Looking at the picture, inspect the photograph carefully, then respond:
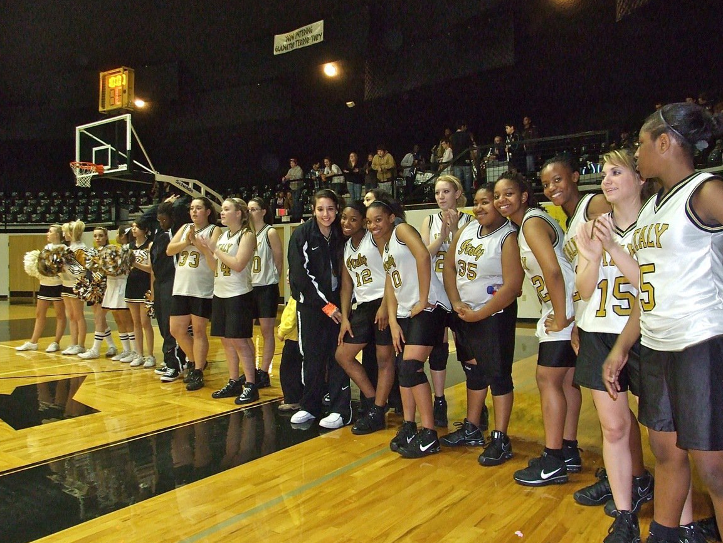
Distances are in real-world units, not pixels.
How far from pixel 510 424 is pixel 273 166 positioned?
48.5 feet

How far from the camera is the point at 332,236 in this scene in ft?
14.0

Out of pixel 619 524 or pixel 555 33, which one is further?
pixel 555 33

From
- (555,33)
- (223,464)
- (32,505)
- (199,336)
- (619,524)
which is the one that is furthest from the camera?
(555,33)

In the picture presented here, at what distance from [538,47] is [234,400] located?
9646 mm

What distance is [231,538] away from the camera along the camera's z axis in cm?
232

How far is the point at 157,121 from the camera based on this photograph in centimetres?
1665

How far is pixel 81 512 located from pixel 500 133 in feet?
42.5

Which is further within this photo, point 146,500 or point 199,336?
point 199,336

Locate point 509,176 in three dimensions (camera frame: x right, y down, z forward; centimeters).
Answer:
(88, -56, 325)

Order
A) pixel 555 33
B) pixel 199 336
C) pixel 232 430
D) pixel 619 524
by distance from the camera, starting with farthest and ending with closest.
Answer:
1. pixel 555 33
2. pixel 199 336
3. pixel 232 430
4. pixel 619 524

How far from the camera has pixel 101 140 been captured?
42.2 feet

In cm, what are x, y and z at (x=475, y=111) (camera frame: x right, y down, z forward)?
(288, -403, 1379)

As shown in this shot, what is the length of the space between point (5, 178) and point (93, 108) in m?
5.28

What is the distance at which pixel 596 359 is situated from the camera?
7.72ft

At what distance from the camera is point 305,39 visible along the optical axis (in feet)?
41.8

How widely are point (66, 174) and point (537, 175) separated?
16974 millimetres

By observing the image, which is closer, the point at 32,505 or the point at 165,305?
the point at 32,505

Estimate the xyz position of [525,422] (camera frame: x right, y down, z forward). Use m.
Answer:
(1.21, 1.12, 4.04)

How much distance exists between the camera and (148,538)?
2.34 meters

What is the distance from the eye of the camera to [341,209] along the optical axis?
4.22 metres

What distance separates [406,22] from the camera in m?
11.4

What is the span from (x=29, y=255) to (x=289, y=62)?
26.7 ft
